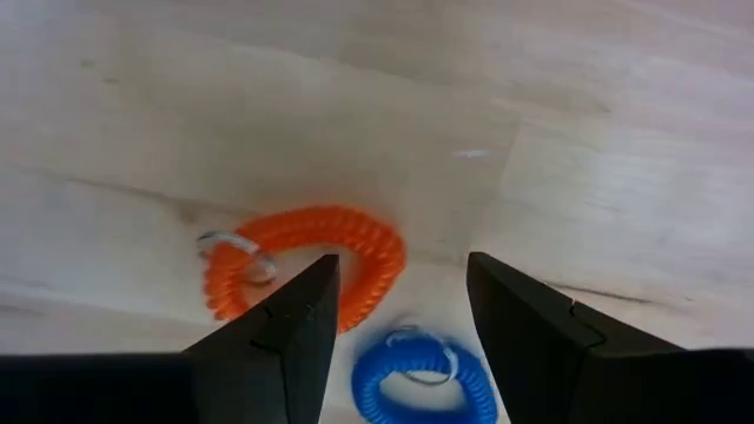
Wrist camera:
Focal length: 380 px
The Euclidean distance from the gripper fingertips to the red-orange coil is three centimetres.
